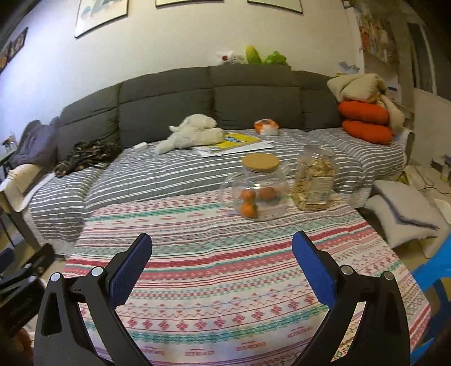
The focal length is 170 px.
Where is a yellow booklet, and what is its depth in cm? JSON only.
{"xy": [234, 140], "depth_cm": 71.5}
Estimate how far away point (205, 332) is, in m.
0.182
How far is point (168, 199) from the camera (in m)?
0.465
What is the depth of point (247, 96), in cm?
91.5
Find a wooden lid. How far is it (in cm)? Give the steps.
Position in the image: (257, 162)
Endpoints: (242, 162), (279, 162)
Apparent size = 279 − 242 = 37 px
Physical size ≈ 8.0 cm
Distance from the camera = focal length × physical size / apparent size = 170 × 8.0 / 37 = 36.8 cm
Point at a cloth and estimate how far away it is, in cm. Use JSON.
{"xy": [94, 153], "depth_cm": 70.7}
